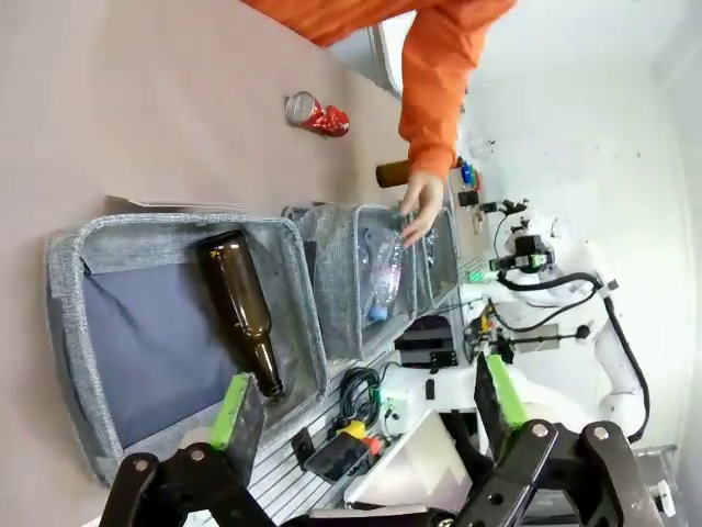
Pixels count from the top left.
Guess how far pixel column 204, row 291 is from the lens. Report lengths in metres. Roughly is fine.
0.41 metres
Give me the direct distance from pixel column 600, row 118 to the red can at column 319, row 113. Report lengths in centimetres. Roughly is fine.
323 centimetres
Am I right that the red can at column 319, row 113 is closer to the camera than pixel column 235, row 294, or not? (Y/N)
N
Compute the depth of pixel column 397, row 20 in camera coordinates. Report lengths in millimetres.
1177 millimetres
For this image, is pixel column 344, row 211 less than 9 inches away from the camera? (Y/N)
N
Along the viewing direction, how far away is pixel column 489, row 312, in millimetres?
2408 millimetres
